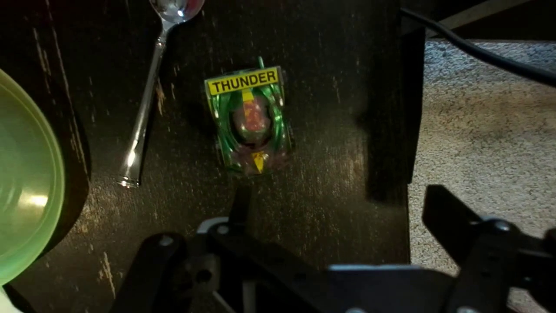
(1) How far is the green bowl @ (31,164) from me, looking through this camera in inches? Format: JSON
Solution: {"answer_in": 9.5}
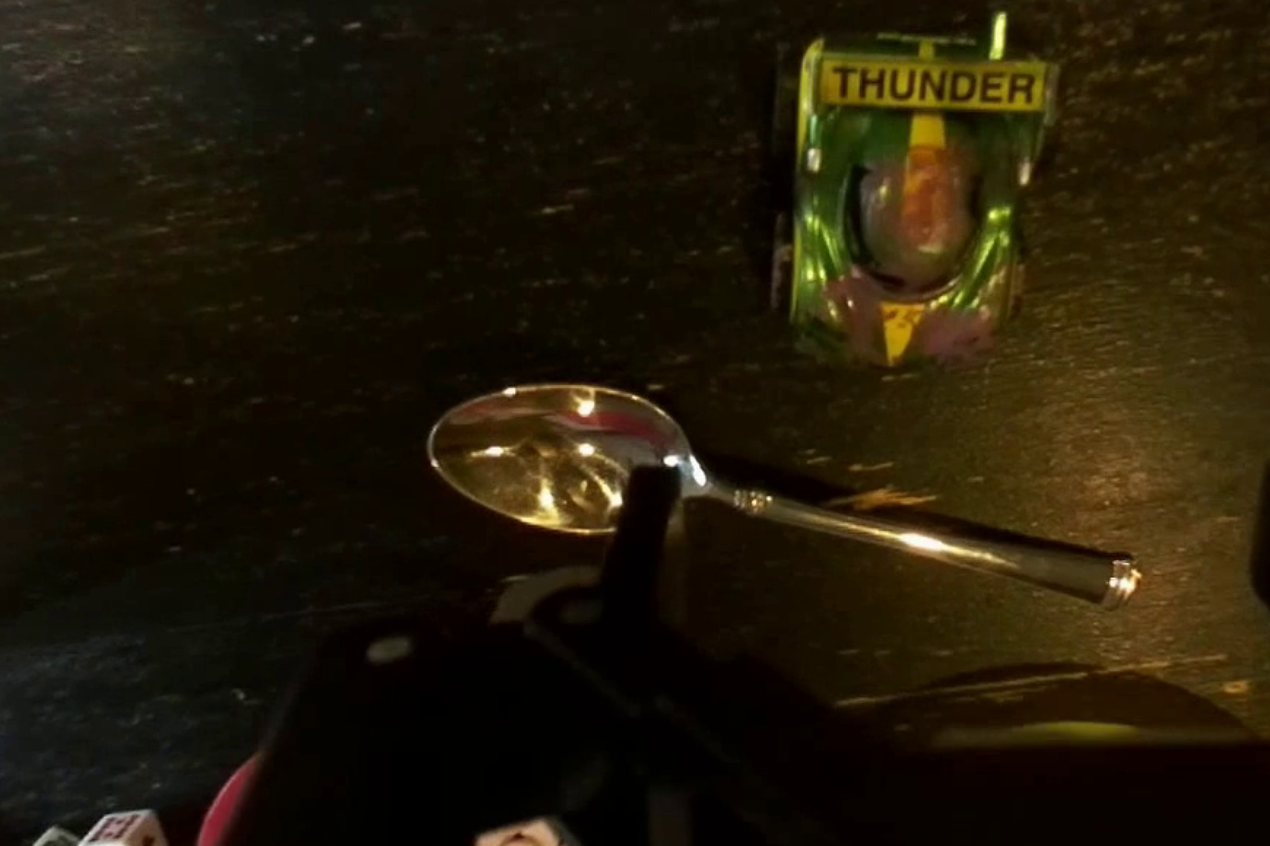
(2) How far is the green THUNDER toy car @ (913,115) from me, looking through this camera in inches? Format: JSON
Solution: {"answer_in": 9.1}
